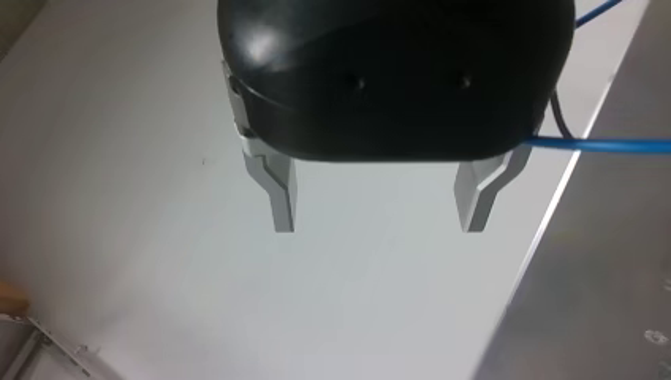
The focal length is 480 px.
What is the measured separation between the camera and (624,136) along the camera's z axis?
20.3 cm

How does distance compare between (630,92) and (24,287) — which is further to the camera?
(24,287)

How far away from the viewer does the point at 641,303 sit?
177 millimetres

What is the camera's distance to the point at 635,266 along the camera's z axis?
18.2cm

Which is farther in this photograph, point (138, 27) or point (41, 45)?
point (41, 45)

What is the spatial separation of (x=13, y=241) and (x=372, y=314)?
1.071 meters

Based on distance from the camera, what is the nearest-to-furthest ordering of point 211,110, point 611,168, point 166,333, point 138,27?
point 611,168 < point 166,333 < point 211,110 < point 138,27

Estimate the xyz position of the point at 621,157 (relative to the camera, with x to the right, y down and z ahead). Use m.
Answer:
(0.116, -0.020, 0.200)

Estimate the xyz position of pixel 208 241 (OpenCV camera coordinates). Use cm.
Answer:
(-30.9, 8.5, 111.9)

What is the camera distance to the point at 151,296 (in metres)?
1.109

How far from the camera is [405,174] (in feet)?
3.309

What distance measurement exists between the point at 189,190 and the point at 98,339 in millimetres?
398

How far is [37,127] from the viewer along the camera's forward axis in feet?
5.011

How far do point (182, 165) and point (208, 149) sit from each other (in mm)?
79

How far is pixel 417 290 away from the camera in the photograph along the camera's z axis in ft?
2.968

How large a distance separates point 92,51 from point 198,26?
411 millimetres

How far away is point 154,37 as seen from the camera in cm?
150.4
